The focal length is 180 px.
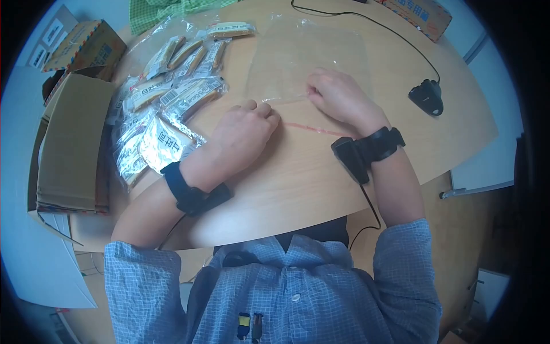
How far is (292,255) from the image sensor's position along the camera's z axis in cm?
30.9

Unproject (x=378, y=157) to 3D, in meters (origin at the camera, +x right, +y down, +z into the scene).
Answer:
(0.156, -0.027, 0.191)

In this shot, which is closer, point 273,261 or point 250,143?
point 250,143

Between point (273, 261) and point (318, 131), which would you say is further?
point (273, 261)

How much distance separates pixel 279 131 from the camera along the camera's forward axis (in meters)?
0.28

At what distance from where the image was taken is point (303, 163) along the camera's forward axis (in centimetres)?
26.1

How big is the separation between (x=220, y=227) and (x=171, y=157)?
0.14 metres

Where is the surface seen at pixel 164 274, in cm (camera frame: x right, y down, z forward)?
(-11.3, 11.6, 16.5)

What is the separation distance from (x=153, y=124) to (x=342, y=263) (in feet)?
1.54

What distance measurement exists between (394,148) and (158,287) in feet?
1.08

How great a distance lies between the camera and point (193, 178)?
0.616 ft

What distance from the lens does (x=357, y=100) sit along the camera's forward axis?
184mm

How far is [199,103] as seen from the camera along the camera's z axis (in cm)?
28.8

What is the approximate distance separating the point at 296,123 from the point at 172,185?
206 millimetres

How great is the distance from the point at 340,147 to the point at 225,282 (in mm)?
237

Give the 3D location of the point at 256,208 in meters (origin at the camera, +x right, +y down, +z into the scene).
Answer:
(-0.004, 0.046, 0.262)

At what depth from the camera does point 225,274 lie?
0.22 metres

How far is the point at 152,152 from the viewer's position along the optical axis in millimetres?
270

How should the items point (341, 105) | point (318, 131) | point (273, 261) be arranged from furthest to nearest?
point (273, 261) > point (318, 131) > point (341, 105)

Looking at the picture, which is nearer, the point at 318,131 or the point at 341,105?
the point at 341,105

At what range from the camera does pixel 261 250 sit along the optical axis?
32.9cm

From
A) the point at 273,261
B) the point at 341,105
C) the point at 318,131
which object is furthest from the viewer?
the point at 273,261

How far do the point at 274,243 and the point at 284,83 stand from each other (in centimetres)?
31.1
